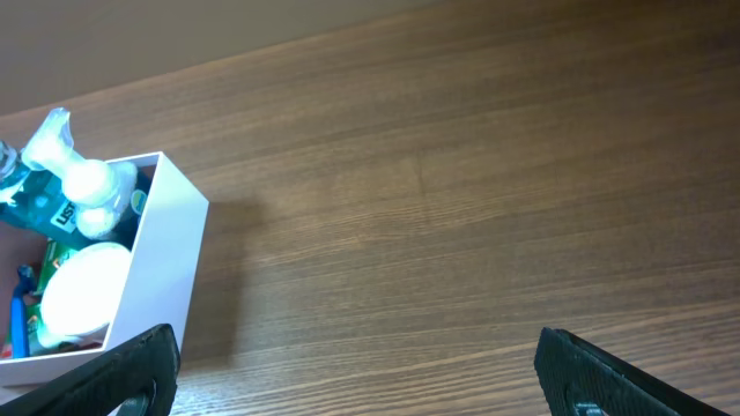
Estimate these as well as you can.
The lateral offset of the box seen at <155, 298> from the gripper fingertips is 0.183 m to the left.
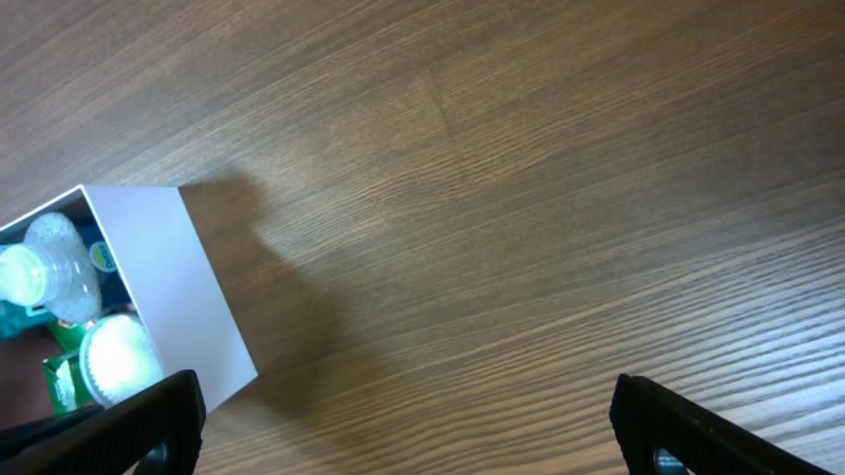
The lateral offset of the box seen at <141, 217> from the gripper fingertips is 0.223 m to the left.
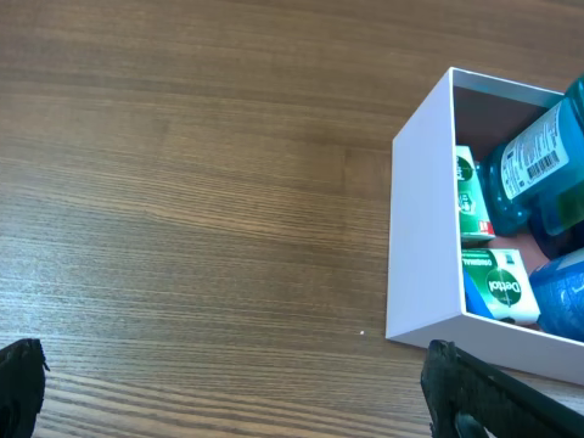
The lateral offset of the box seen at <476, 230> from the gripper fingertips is 0.191 m to the right.
